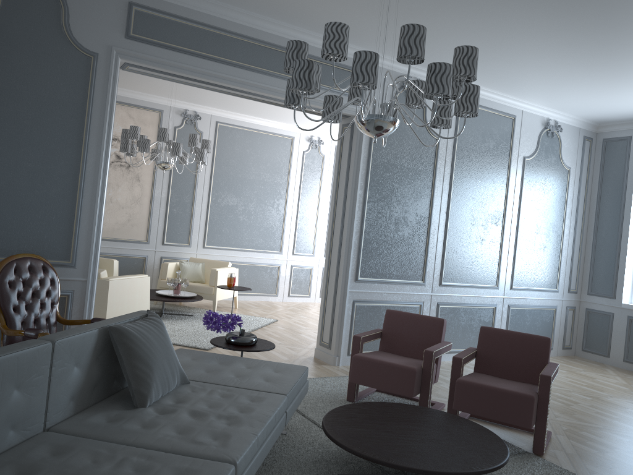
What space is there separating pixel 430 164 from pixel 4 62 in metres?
3.55

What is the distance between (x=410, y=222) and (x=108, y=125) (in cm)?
276

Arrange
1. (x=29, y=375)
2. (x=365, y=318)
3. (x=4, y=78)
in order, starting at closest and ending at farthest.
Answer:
(x=29, y=375)
(x=4, y=78)
(x=365, y=318)

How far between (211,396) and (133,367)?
40 centimetres

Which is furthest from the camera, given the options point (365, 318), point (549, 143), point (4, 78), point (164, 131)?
point (549, 143)

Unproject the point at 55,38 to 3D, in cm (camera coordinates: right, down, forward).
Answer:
(-168, -122, 354)

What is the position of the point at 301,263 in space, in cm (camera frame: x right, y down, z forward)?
(-24, 56, 874)

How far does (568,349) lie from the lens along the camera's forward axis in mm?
6435

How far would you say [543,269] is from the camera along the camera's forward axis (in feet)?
20.2

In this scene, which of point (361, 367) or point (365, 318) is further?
point (365, 318)

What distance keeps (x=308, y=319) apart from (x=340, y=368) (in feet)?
8.09

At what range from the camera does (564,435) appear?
356 cm

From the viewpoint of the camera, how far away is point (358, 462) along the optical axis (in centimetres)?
277

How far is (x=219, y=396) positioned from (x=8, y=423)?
36.8 inches

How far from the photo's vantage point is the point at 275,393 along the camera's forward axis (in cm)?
259

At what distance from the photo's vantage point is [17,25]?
3.43 m

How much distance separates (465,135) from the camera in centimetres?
543

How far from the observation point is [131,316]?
247cm

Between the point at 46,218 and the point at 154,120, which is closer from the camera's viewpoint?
the point at 46,218

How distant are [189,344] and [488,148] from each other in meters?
3.51

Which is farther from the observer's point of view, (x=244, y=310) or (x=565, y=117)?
(x=244, y=310)

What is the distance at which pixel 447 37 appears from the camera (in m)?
4.24

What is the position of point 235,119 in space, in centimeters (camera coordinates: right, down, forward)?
(-119, -160, 805)
